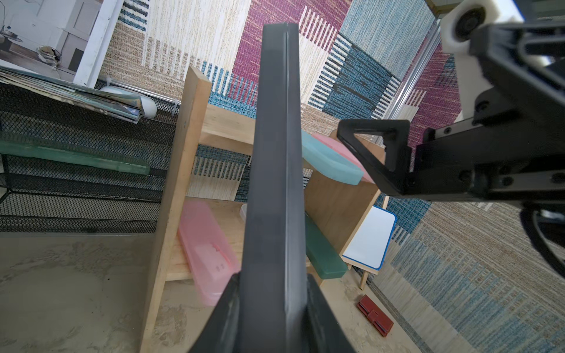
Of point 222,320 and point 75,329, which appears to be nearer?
point 222,320

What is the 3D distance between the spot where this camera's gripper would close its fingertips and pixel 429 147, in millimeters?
169

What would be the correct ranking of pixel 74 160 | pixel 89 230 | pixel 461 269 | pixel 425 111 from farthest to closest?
pixel 425 111, pixel 461 269, pixel 89 230, pixel 74 160

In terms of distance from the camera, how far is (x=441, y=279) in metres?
0.654

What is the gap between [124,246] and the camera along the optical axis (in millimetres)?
547

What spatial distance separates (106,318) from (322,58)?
80.9cm

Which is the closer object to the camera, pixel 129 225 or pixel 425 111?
pixel 129 225

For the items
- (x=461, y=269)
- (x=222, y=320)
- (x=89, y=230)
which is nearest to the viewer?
(x=222, y=320)

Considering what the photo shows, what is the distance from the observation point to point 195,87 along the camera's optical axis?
21.0 cm

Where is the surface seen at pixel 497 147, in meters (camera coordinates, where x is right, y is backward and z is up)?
(0.151, -0.133, 0.015)

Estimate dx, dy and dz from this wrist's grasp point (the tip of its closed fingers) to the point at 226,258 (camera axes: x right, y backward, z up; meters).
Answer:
(-0.080, -0.244, -0.089)

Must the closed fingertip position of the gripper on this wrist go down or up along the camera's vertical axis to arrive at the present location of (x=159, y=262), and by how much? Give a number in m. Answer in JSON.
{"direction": "down", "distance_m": 0.072}

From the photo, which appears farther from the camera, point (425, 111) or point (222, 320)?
point (425, 111)

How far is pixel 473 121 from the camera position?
144 mm

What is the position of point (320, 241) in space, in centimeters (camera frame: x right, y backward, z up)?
(11.4, -47.8, -16.0)

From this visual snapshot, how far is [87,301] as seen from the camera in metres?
0.411

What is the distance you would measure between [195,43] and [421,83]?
82.7 centimetres

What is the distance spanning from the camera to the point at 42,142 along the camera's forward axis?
1.443ft

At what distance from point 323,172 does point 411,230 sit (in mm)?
698

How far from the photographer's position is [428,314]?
0.675m

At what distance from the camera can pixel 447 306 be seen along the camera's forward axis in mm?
635

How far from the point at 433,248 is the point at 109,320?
3.056 ft

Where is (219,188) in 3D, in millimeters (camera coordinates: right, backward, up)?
(-190, -692, -56)

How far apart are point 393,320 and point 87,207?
1.017 metres

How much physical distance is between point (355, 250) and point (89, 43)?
863mm

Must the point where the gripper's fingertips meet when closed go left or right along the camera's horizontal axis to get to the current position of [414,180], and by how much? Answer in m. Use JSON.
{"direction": "right", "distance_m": 0.118}

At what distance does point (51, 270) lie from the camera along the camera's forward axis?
0.435m
